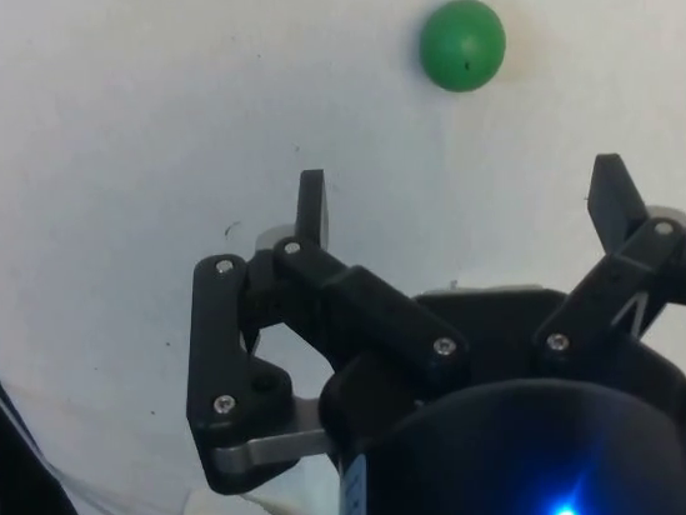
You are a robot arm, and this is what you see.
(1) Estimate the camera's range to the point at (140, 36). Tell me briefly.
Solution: Estimated at 42.7 cm.
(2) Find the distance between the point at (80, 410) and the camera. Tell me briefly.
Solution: The point at (80, 410) sits about 64.6 cm away.
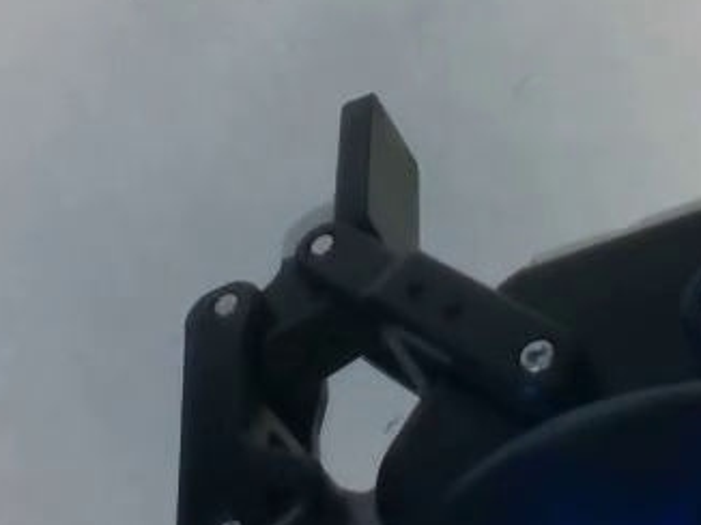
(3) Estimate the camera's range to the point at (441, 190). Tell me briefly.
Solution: Estimated at 48.6 cm.
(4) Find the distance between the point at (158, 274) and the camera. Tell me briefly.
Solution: The point at (158, 274) sits about 53.3 cm away.
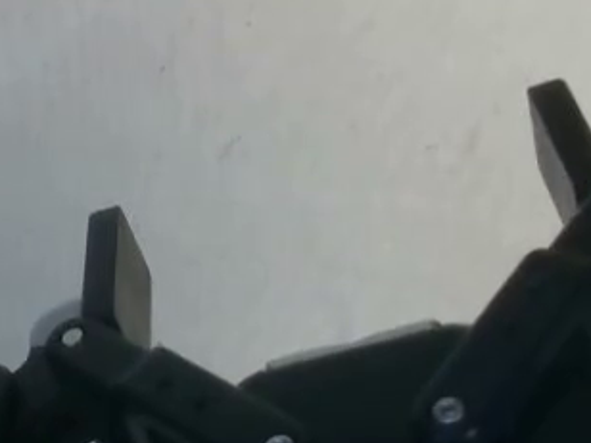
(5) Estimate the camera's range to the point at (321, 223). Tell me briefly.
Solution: Estimated at 50.2 cm.
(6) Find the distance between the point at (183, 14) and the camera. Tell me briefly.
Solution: The point at (183, 14) sits about 45.7 cm away.
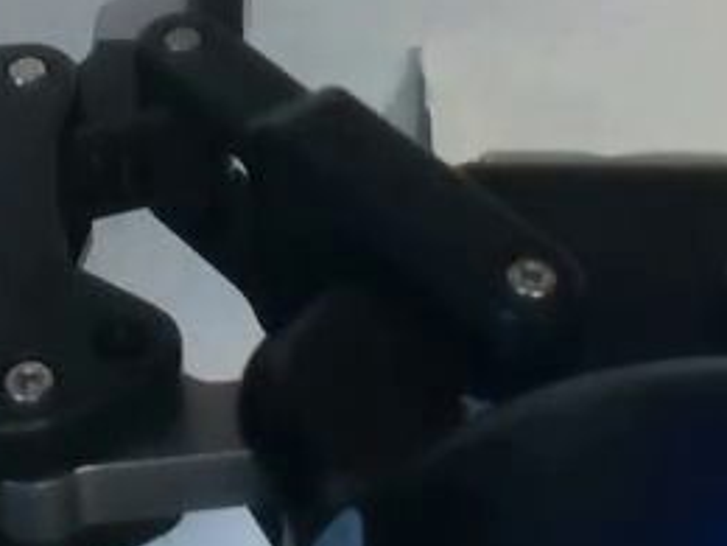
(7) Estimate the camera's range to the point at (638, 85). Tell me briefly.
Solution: Estimated at 56.6 cm.
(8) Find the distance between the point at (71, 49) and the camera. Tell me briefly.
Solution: The point at (71, 49) sits about 56.4 cm away.
